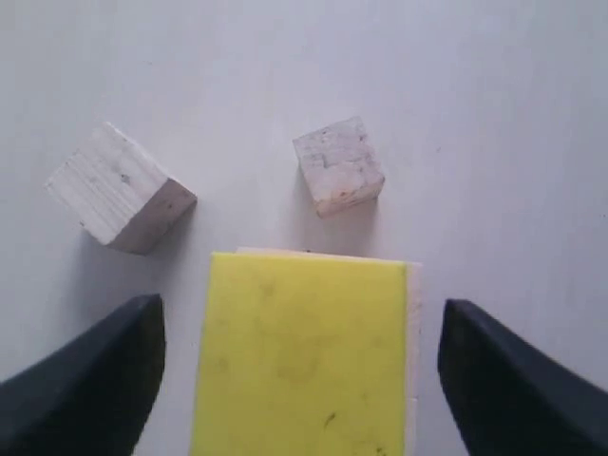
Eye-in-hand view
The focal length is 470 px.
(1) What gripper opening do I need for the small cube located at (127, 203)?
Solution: 2.5 in
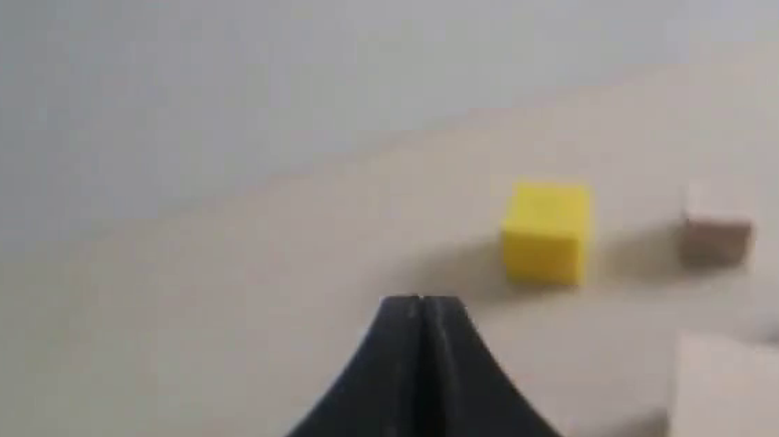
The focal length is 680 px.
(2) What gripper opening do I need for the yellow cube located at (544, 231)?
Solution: 2.5 in
